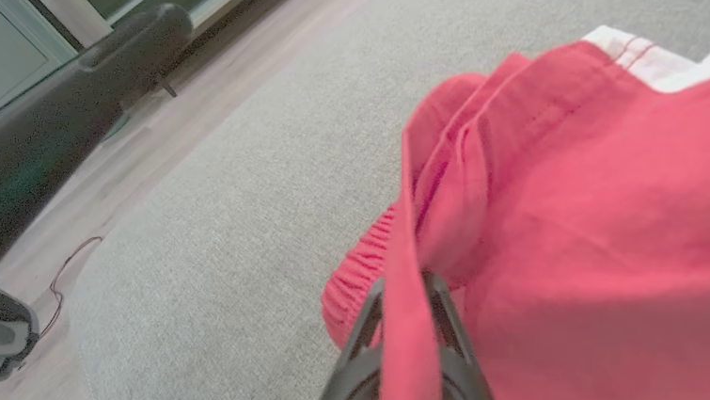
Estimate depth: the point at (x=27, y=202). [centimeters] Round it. About 12 centimeters.
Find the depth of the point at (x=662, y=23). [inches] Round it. About 9 inches.
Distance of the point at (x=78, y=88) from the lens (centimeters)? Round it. About 12 centimeters.
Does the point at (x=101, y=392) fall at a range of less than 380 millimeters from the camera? Yes.
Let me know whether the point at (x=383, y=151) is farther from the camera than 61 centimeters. No.
